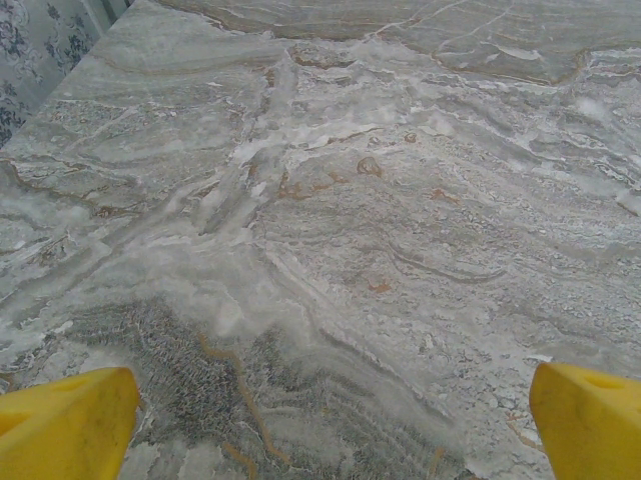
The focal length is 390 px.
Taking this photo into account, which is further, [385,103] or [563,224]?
[385,103]

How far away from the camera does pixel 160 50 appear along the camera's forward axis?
307 millimetres

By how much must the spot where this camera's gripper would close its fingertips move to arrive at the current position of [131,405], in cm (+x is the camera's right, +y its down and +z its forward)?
(-4.7, 0.5, 0.1)

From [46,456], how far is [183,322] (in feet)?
0.325

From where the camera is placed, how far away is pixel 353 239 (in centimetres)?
18.6

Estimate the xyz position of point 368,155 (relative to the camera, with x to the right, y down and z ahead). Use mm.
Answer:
(28, -48, 220)

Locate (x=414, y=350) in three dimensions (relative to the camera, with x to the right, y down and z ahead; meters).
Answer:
(0.037, 0.043, 0.153)

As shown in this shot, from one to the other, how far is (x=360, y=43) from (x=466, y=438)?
0.272m

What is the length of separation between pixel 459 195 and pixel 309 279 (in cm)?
8.9

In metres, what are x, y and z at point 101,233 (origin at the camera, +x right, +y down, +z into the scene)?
(-0.110, -0.003, 0.198)

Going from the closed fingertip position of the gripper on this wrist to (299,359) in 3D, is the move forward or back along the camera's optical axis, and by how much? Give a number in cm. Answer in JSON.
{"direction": "forward", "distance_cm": 6.0}

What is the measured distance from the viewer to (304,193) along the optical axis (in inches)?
8.10

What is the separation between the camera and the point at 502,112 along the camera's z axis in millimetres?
237

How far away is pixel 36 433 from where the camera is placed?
0.214ft

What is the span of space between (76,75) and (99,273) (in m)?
0.194

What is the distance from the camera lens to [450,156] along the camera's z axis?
0.216 metres

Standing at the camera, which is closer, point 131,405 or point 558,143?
point 131,405

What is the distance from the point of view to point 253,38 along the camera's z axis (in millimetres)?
310

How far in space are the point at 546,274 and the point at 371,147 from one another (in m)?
0.111

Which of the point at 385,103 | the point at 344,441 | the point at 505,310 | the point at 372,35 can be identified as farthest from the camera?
the point at 372,35

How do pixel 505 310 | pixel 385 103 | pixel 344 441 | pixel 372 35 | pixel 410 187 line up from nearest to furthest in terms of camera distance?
1. pixel 344 441
2. pixel 505 310
3. pixel 410 187
4. pixel 385 103
5. pixel 372 35

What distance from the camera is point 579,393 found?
0.075 metres

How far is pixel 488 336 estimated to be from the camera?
154 millimetres

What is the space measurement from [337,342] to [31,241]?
0.536ft

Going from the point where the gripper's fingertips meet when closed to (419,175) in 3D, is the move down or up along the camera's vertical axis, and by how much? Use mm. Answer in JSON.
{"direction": "up", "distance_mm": 69}

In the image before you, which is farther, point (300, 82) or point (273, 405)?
point (300, 82)

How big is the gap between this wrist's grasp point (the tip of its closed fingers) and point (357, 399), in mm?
57
